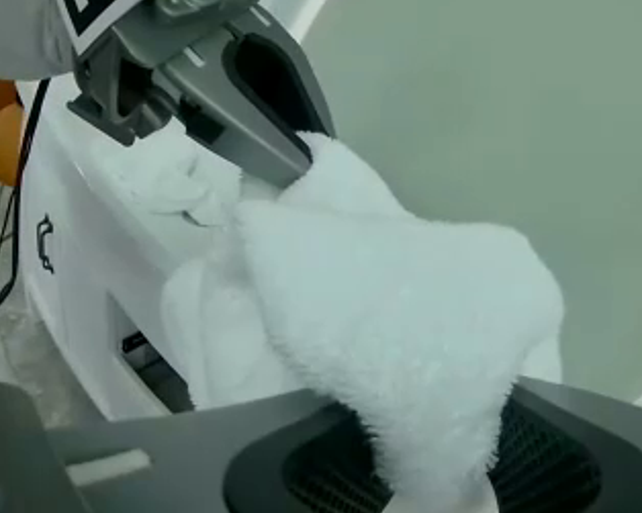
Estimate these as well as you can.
(1) which one is more distant the point at x=319, y=135 or the point at x=420, y=101
a. the point at x=319, y=135 b. the point at x=420, y=101
Solution: b
(2) Which is at a greater distance from the camera, the point at x=352, y=19 or the point at x=272, y=58?
a. the point at x=352, y=19 b. the point at x=272, y=58
Solution: a
(3) Please report the distance between the lens and the point at x=546, y=178.
a. 295 millimeters b. 593 millimeters
Solution: b
(4) Check if the point at x=369, y=52 is closer to camera than the point at x=268, y=54.
a. No b. Yes
Solution: a
(5) Determine the distance from the point at x=352, y=19 to the point at x=319, y=135.
a. 3378 millimeters b. 416 millimeters c. 1681 millimeters d. 837 millimeters
Solution: d
